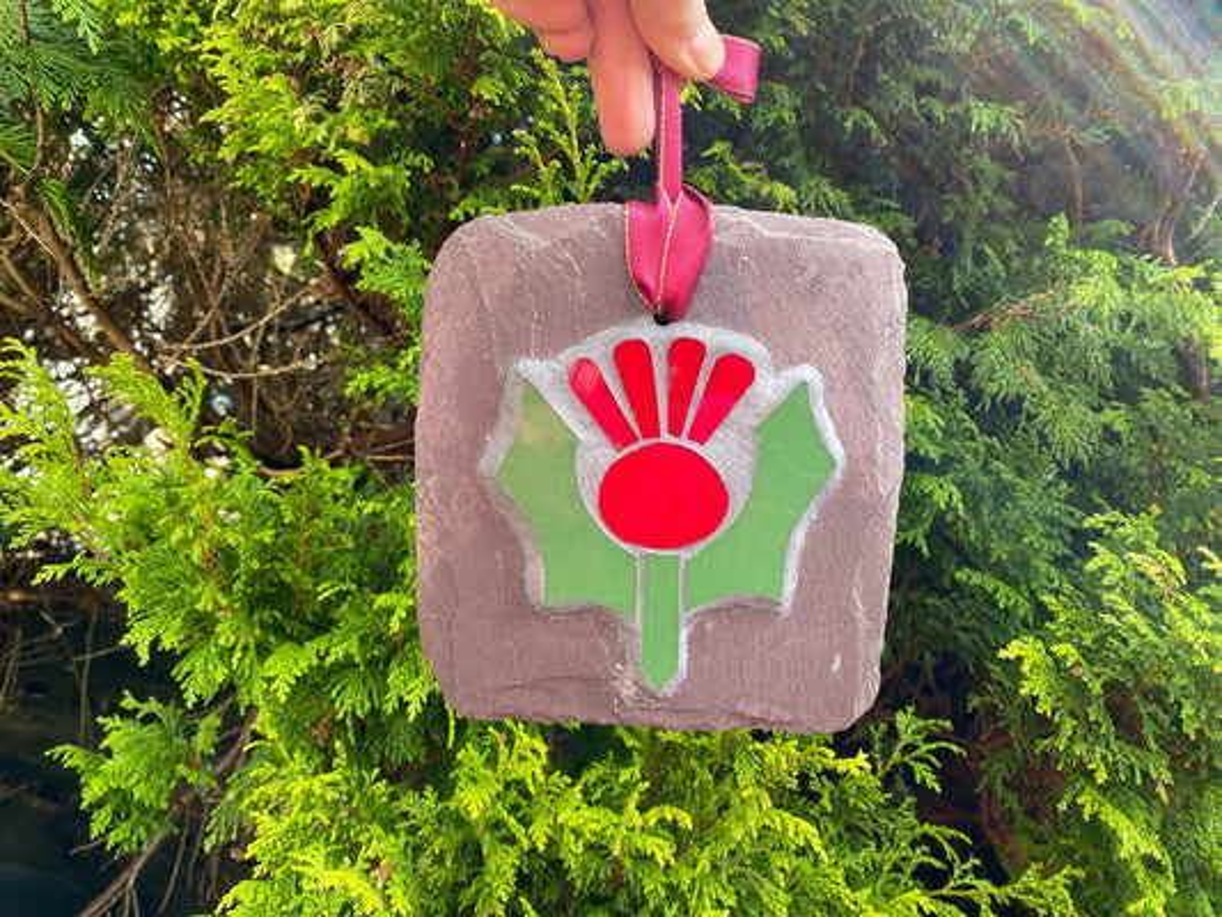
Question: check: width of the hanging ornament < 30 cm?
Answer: Yes.

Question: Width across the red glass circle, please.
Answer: 3.8 cm.

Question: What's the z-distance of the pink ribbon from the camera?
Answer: 26.8 cm.

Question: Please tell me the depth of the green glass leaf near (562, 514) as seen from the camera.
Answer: 27.1 cm.

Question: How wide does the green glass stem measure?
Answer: 1.3 cm.

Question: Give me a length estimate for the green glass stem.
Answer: 4.0 cm.

